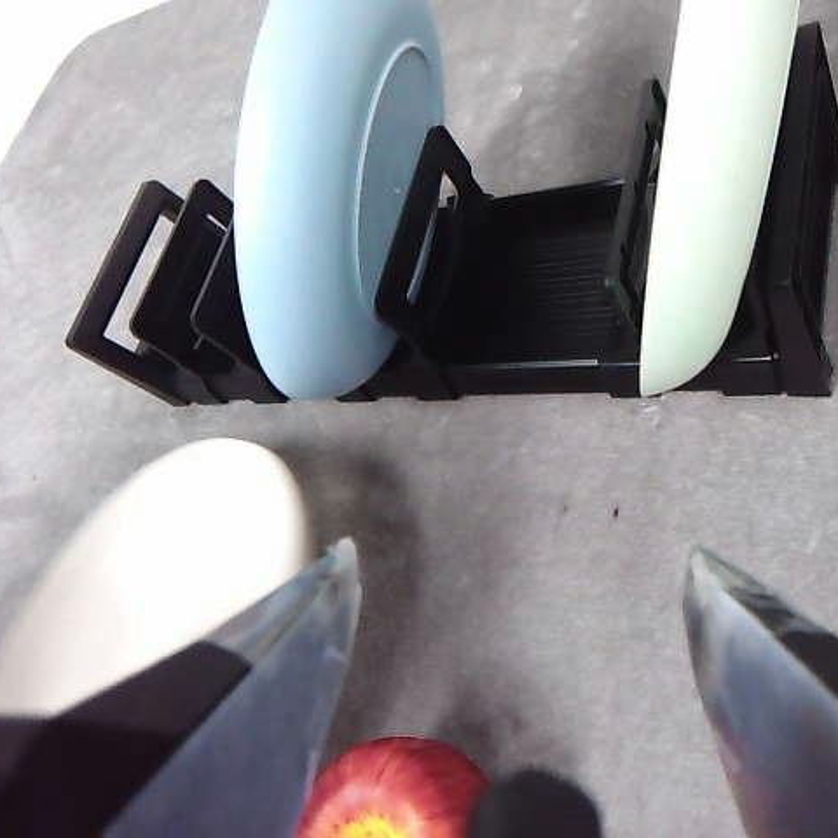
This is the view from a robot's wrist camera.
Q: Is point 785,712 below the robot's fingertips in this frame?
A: Yes.
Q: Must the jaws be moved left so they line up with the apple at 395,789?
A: Yes.
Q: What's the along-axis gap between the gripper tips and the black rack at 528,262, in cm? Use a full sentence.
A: The along-axis distance from the fingertips to the black rack at 528,262 works out to 30.0cm.
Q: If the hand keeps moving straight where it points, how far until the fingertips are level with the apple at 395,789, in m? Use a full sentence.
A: Along where the gripper points, the separation between its tips and the apple at 395,789 is 0.079m.
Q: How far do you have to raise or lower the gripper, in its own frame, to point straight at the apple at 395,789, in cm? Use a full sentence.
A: The up/down offset of the apple at 395,789 from the tool axis, in the end effector's frame, is 13.3cm down.
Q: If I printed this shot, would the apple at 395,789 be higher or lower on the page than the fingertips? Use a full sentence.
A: The apple at 395,789 is lower in the shot.
